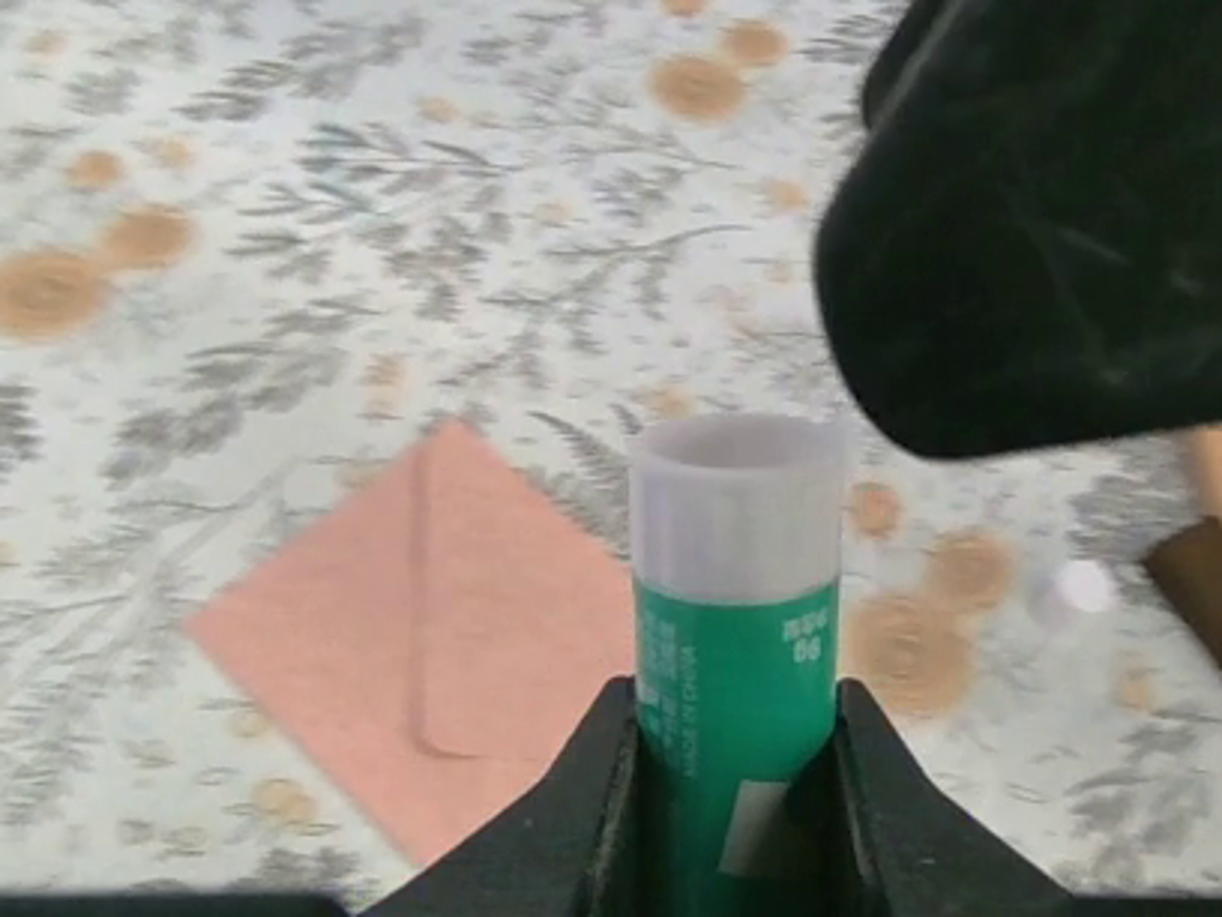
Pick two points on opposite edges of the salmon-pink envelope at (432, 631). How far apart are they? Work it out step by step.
Actual span ≈ 10.7 cm
Edge pixels: (309, 753), (557, 509)
Span in pixels = sqrt((557 - 309)^2 + (753 - 509)^2) = 348 px
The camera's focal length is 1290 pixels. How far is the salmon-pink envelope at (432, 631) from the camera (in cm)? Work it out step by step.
Distance from the camera = focal length * actual span / span in pixels = 1290 * 10.7 / 348 = 39.7 cm
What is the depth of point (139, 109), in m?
0.479
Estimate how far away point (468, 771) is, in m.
0.374
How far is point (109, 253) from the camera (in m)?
0.445
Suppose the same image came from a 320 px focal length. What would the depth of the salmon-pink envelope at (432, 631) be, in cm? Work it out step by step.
Distance from the camera = focal length * actual span / span in pixels = 320 * 10.7 / 348 = 9.8 cm
